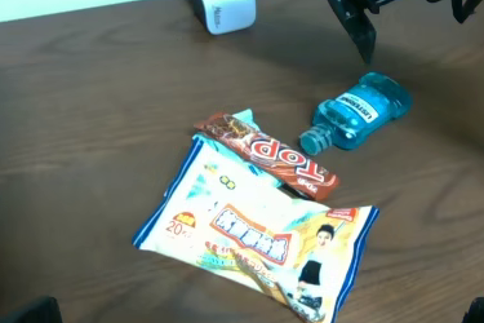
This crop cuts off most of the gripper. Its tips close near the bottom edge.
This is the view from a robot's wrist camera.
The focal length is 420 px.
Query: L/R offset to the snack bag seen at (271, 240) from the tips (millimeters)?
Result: 13 mm right, more or less.
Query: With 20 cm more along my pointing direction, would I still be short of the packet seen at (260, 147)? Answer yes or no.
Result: Yes.
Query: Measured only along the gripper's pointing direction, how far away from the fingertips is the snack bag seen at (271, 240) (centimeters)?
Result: It's 27.7 cm.
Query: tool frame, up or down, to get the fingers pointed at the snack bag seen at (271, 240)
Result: You'd move down.
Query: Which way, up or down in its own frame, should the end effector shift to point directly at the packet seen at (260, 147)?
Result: The gripper should go down.
